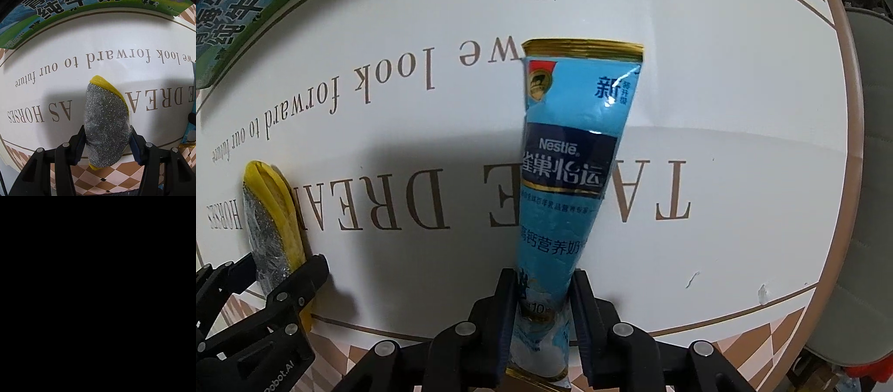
The depth of pixel (x=93, y=141) exceeds that of pixel (x=170, y=159) by 5cm.
Pixel (x=55, y=70) lies at a distance from pixel (x=170, y=159) of about 16cm.
Pixel (x=137, y=140) appears at a camera distance of 8cm.
Of pixel (x=153, y=165) and pixel (x=55, y=70), the one sitting further away is pixel (x=55, y=70).
